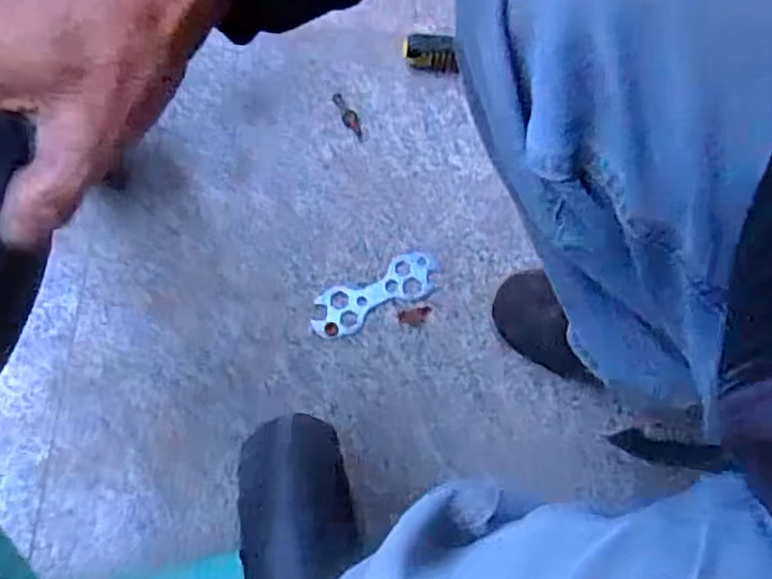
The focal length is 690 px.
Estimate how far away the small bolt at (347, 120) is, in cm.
68.5
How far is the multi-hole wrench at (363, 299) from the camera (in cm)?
63.0
